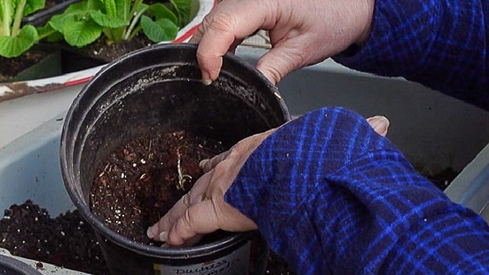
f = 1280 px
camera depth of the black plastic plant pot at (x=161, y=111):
104 cm
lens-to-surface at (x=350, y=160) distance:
83 cm
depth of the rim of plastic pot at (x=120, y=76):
99 cm
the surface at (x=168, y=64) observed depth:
100 cm
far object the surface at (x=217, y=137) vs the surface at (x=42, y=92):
the surface at (x=42, y=92)
